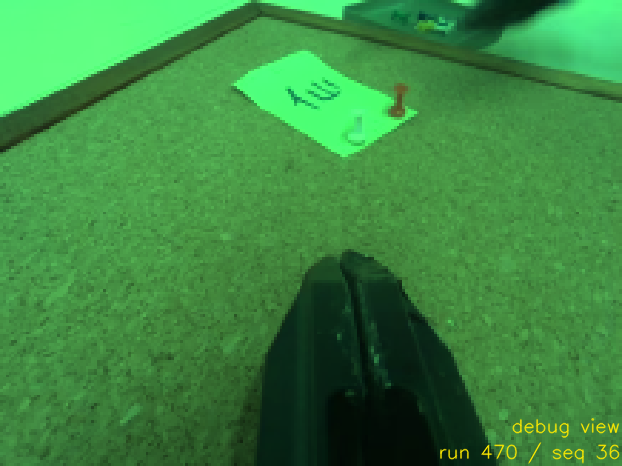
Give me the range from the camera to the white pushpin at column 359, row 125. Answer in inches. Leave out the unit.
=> 6.2
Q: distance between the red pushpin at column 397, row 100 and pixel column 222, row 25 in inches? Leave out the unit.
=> 5.3
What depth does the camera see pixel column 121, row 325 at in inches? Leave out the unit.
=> 3.8
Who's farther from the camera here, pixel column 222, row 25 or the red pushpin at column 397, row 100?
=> pixel column 222, row 25
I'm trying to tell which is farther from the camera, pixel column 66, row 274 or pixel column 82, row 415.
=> pixel column 66, row 274
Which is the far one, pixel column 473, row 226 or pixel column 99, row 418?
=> pixel column 473, row 226
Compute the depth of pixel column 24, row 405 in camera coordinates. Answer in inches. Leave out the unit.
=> 3.3
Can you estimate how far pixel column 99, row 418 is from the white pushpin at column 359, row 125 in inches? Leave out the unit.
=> 5.2
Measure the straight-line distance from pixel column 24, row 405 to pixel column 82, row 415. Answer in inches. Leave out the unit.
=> 0.5
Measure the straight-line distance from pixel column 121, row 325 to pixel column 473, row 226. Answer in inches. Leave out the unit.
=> 4.3
